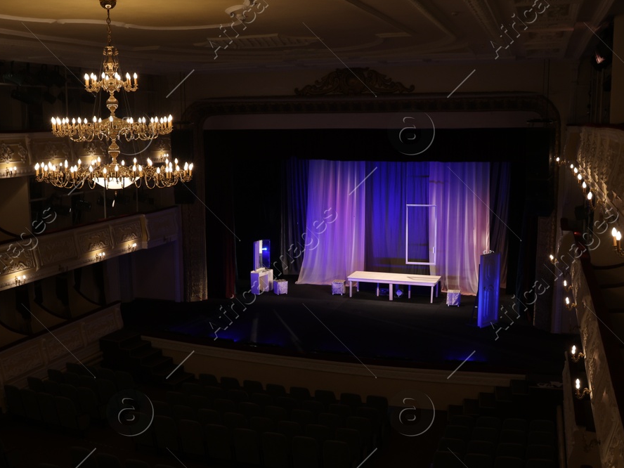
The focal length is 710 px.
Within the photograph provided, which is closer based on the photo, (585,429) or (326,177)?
(585,429)

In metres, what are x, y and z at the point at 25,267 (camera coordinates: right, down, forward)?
(-5.50, 0.64, 13.31)

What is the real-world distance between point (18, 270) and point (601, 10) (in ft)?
34.6

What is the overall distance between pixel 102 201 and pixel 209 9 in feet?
33.6

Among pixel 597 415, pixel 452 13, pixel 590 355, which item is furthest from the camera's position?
pixel 452 13

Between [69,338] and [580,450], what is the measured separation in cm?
1024

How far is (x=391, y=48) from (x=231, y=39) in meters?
3.06

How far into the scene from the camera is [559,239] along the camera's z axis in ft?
51.3

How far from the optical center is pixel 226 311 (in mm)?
18579

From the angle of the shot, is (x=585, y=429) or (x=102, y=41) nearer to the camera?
(x=585, y=429)

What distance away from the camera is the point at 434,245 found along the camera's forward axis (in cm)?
2082

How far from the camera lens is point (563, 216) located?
15.8 metres

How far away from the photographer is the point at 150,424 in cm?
1143

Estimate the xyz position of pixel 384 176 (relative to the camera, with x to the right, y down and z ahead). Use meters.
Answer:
(2.09, -1.69, 21.19)

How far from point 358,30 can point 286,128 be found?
8.25m

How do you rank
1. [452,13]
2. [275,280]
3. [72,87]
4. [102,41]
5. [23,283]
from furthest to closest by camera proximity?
1. [275,280]
2. [72,87]
3. [23,283]
4. [102,41]
5. [452,13]

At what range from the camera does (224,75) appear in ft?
60.6

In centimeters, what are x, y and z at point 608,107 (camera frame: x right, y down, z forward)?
(481, -204, 1202)

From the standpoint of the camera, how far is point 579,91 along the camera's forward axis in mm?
15312

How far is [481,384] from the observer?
13.4m

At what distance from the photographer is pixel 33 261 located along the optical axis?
13.5m

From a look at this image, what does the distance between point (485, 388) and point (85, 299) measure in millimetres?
9417

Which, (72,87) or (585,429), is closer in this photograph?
(585,429)
